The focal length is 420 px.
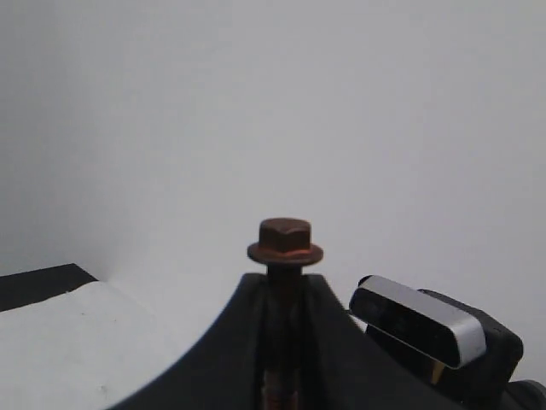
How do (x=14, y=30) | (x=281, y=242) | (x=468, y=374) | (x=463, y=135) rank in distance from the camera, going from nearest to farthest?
1. (x=281, y=242)
2. (x=468, y=374)
3. (x=463, y=135)
4. (x=14, y=30)

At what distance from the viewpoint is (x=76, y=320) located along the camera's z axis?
0.631m

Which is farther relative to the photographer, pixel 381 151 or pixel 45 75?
pixel 45 75

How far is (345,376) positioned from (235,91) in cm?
59.2

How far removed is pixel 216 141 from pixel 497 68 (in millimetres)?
390

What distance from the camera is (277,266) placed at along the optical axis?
0.341ft

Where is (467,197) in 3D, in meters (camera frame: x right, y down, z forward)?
(0.241, 0.014, 0.530)

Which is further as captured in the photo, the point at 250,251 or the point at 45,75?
the point at 45,75

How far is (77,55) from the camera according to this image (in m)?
0.721

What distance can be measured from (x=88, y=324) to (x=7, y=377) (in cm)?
16.5

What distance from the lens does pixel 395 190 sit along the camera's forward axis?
561 mm

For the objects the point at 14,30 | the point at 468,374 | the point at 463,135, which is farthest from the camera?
the point at 14,30

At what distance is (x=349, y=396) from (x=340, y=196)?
0.532 meters

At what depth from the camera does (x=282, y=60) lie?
59.9cm

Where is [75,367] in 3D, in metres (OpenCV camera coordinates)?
(-0.253, 0.230, 0.542)

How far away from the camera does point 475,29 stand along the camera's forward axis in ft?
1.664

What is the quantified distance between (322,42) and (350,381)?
22.02 inches

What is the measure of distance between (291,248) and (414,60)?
19.53 inches

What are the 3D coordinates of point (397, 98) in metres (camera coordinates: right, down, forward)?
(0.161, -0.114, 0.549)

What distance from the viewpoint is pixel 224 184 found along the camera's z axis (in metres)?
0.653

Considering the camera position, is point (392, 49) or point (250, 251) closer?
point (250, 251)

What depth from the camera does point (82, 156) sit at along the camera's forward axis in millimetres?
746

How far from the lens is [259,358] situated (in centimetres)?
9.8
